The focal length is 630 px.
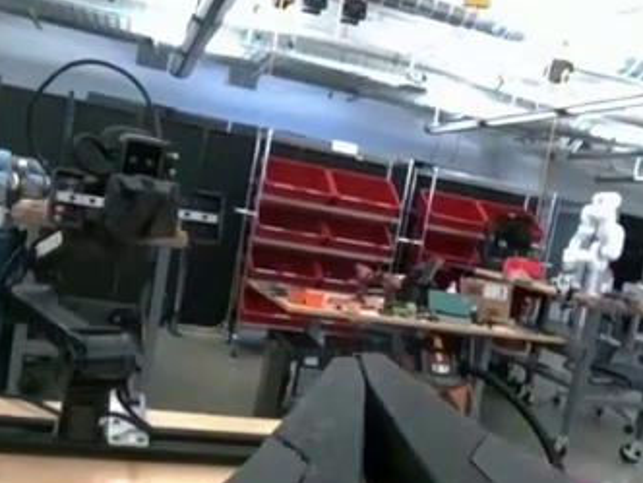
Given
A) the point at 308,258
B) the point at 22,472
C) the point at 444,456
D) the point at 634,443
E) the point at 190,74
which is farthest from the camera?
the point at 190,74

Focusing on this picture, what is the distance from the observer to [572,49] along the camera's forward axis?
4.97 m

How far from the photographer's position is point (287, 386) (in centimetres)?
302.4

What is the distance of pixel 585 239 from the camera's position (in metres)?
3.53

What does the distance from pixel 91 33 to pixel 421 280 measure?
3.44m

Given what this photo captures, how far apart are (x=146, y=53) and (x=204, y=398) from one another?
10.217ft

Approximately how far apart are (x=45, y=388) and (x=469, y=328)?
7.165 ft

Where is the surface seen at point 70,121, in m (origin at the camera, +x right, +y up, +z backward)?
(-1.720, 0.819, -4.244)

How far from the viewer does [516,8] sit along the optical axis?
453.0 centimetres

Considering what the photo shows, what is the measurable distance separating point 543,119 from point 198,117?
2.97m

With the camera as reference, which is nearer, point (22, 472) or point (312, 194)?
point (22, 472)

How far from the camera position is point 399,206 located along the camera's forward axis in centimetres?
468.3

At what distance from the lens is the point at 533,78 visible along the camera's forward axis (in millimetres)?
5371

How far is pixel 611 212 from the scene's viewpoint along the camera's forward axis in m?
3.48

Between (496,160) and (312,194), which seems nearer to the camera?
(312,194)

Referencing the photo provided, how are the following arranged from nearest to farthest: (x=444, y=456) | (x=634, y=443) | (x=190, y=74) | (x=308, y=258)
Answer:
(x=444, y=456) < (x=634, y=443) < (x=308, y=258) < (x=190, y=74)

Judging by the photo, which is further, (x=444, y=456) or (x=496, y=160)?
(x=496, y=160)

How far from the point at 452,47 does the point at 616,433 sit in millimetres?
3132

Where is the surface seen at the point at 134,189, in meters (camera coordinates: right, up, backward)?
(-0.185, 0.051, -0.615)

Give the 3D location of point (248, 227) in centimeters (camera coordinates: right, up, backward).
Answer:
(-53.2, 9.4, -453.5)

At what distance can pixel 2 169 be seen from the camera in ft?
8.72

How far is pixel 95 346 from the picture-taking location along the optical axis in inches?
28.64

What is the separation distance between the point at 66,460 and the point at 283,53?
4.86m
